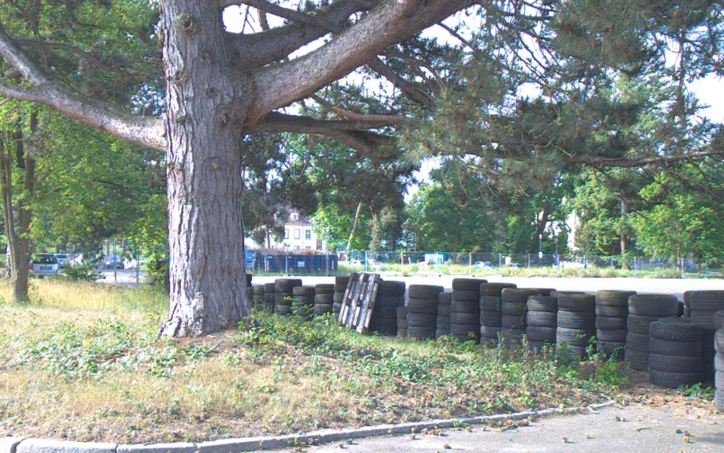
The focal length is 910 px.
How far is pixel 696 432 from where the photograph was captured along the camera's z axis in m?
8.01

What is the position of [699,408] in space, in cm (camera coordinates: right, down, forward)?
(357, 183, 964)

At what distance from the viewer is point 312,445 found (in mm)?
7310

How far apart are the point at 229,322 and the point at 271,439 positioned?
3.67m

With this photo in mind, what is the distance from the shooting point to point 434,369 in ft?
34.0

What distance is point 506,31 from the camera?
721 cm

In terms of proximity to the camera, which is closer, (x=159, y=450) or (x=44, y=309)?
(x=159, y=450)

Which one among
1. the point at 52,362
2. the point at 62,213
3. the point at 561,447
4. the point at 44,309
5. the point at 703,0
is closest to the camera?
the point at 703,0

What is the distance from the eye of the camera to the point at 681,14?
5145 mm

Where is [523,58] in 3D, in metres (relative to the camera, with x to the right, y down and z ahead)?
(1.25, -1.24, 7.17)

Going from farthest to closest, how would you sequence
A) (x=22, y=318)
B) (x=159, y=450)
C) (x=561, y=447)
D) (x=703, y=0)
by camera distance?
(x=22, y=318) > (x=561, y=447) > (x=159, y=450) > (x=703, y=0)

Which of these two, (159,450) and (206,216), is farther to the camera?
(206,216)

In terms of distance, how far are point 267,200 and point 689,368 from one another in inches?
379

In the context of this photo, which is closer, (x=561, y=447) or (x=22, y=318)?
(x=561, y=447)

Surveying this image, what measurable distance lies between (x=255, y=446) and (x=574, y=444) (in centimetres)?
263

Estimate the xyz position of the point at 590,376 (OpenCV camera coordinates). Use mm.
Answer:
(2809, 1749, 11160)

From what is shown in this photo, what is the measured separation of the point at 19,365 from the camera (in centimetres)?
1052

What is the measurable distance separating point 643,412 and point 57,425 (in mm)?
5681

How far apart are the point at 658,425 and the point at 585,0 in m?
5.01

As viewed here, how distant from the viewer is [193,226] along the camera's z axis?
10.8 meters

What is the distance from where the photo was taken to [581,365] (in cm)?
1170

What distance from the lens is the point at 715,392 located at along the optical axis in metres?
10.2

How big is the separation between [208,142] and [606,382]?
17.7ft
